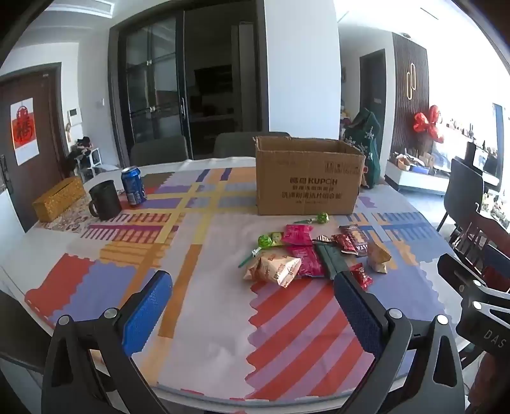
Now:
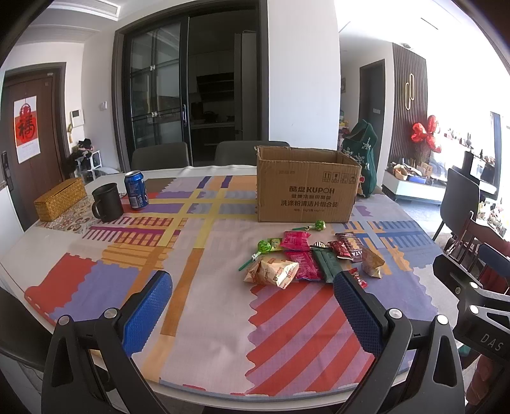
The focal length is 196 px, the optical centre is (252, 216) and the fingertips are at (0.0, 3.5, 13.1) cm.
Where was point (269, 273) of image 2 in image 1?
[270, 270]
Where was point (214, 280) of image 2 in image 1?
[213, 278]
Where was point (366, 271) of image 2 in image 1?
[372, 266]
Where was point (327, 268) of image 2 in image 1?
[331, 264]
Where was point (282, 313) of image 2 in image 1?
[283, 312]
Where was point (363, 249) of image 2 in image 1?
[368, 243]
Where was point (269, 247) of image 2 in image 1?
[270, 242]
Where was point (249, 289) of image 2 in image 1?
[249, 286]
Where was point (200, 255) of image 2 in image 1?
[199, 252]
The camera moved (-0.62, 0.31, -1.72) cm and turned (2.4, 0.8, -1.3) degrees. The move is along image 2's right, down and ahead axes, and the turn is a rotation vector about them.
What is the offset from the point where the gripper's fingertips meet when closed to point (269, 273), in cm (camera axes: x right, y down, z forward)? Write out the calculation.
Same point in image 1: (270, 270)
Lens distortion: small
Corrected for the turn = (270, 270) rotated by (-2.4, -0.8, 1.3) degrees = (266, 279)
Parallax in y = 279 - 273 = 6 px, too small to triangulate
Estimated depth ≈ 27.3 cm
Right of the camera ≈ 2.5 cm
Down from the camera ≈ 8.2 cm
From the fingertips = (right, down, depth) - fingertips = (2.5, 8.2, 27.3) - (0.0, 3.5, 13.1) = (2.5, 4.7, 14.2) cm
Between the fingers? no
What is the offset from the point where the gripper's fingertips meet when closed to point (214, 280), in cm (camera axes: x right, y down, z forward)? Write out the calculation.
Same point in image 1: (213, 278)
Lens distortion: small
Corrected for the turn = (213, 278) rotated by (-2.4, -0.8, 1.3) degrees = (208, 286)
Parallax in x = 208 - 214 = -6 px, too small to triangulate
Estimated depth ≈ 30.8 cm
Right of the camera ≈ -6.3 cm
Down from the camera ≈ 10.6 cm
From the fingertips = (right, down, depth) - fingertips = (-6.3, 10.6, 30.8) - (0.0, 3.5, 13.1) = (-6.3, 7.1, 17.7) cm
Between the fingers? no
